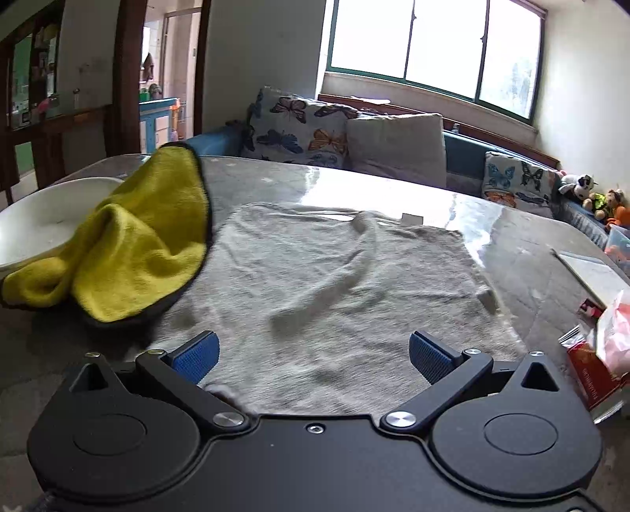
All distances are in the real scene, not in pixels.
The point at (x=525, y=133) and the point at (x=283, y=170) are 108.9 inches apart.
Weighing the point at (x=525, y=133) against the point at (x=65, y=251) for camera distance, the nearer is the point at (x=65, y=251).
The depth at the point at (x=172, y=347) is 6.3 inches.
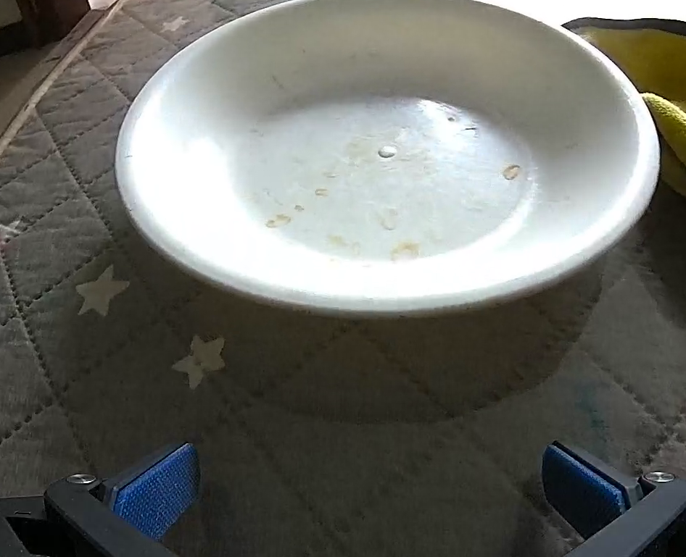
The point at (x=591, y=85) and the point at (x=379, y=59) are 4.6 inches apart.
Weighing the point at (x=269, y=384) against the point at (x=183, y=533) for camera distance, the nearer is the point at (x=183, y=533).
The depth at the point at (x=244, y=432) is 6.8 inches.
